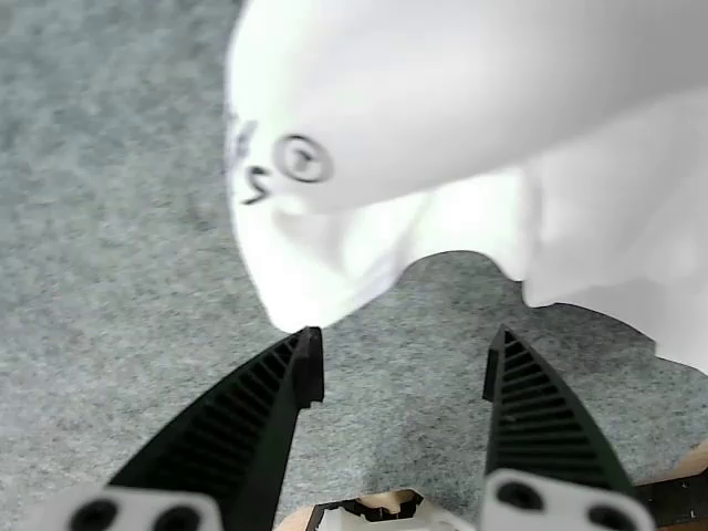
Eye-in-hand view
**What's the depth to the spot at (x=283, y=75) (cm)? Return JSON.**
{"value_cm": 14.2}

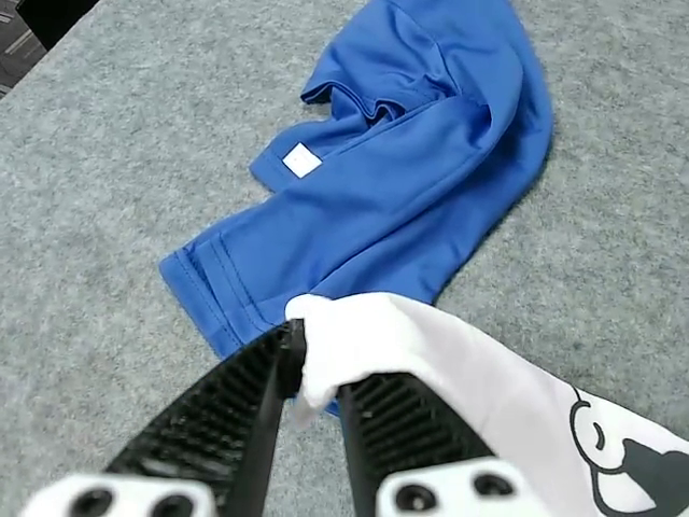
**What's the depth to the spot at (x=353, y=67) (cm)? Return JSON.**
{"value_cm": 32.4}

